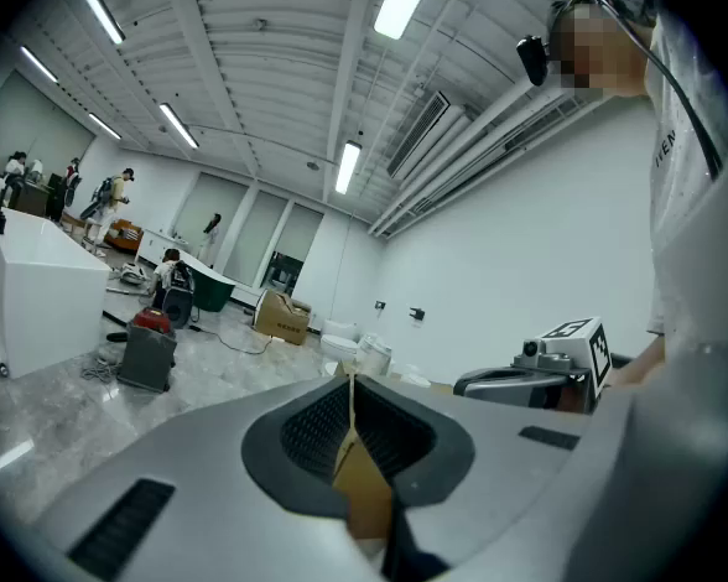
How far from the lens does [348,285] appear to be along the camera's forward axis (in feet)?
13.25

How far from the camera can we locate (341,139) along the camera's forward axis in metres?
2.08

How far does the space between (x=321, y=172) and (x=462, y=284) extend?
2.99 m

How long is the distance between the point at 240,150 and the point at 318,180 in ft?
5.14

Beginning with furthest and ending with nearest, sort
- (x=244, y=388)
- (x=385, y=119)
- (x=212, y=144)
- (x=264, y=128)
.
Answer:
1. (x=212, y=144)
2. (x=264, y=128)
3. (x=385, y=119)
4. (x=244, y=388)

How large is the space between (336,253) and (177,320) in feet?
10.29

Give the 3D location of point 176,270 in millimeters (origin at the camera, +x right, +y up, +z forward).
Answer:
(-2086, 218, 1506)

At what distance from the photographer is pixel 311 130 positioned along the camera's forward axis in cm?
202.6

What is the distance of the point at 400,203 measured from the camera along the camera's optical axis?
2.79 m

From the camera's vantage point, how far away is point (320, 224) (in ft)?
12.99

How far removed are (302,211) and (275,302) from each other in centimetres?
240.1

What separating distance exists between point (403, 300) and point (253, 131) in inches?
141.61

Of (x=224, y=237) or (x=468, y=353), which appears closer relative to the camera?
(x=468, y=353)

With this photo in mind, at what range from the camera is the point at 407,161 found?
6.241ft

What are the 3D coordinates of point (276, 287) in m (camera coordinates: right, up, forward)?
(-1.900, 0.062, 3.812)

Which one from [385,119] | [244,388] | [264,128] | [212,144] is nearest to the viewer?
[244,388]

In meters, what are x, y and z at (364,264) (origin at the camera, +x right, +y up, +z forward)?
(0.016, 0.595, 4.132)

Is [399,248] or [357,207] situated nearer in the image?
[399,248]

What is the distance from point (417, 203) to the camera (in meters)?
2.54

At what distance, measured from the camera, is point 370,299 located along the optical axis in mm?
3755

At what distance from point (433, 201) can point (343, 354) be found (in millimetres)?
2346

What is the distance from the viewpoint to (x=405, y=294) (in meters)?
2.49

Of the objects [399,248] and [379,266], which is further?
[379,266]
